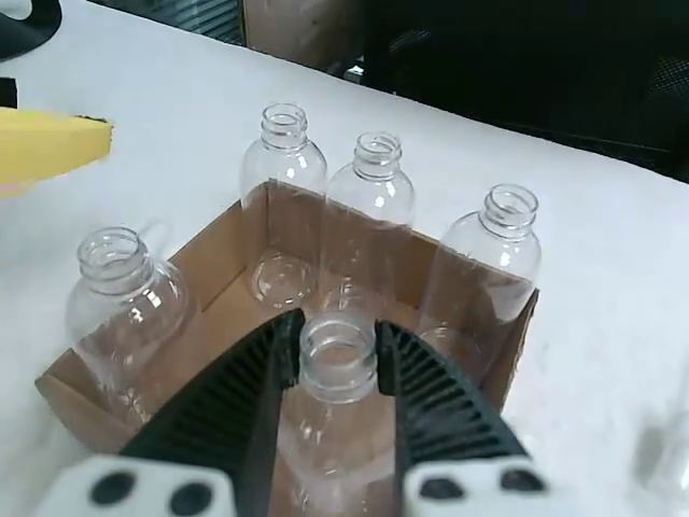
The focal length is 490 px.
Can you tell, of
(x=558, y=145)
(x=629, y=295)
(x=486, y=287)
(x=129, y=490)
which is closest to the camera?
(x=129, y=490)

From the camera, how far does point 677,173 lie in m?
0.520

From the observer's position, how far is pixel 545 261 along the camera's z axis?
13.09 inches

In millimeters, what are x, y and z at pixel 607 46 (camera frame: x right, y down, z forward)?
(255, -194, 465)

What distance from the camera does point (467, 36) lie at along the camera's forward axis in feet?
1.665

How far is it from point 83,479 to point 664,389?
0.291 metres

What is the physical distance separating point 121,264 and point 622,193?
0.377 m

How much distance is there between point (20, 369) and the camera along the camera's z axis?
257mm

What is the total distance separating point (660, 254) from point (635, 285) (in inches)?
1.70

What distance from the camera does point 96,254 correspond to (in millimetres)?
167

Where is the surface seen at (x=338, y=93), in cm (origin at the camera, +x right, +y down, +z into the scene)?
(0.0, -15.9, 49.1)

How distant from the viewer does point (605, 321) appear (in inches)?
11.66

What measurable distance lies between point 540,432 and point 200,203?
26.7 centimetres

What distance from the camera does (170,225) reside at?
1.132 ft

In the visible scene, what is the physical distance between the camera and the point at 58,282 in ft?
0.993

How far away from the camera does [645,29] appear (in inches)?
17.28

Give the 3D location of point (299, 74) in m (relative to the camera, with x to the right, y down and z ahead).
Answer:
(-0.041, -0.186, 0.514)

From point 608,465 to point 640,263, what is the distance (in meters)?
0.156

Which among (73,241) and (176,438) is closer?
(176,438)

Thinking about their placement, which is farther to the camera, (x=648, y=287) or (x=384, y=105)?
(x=384, y=105)

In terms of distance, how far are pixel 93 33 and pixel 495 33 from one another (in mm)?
440

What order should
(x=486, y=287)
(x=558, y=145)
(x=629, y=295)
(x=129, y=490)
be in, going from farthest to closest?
(x=558, y=145)
(x=629, y=295)
(x=486, y=287)
(x=129, y=490)
